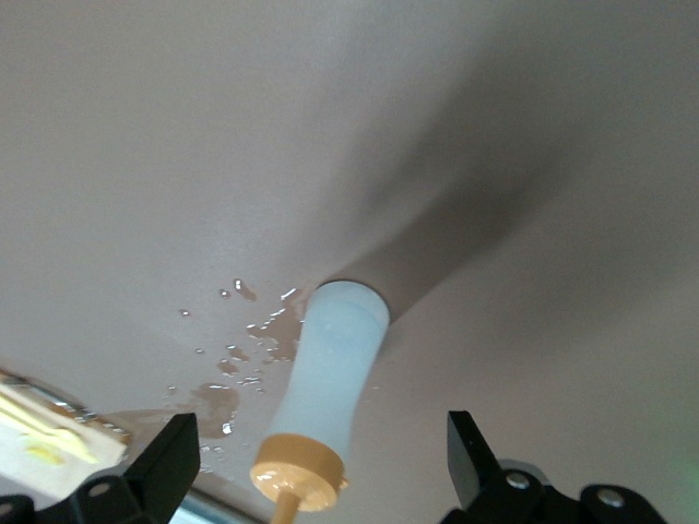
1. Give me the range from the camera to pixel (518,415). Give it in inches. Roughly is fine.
16 inches
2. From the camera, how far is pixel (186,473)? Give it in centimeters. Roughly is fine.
14 centimeters
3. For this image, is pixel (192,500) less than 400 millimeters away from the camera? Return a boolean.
false
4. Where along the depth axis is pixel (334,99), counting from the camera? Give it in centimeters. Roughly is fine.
27 centimeters
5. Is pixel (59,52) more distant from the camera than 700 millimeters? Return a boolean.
false
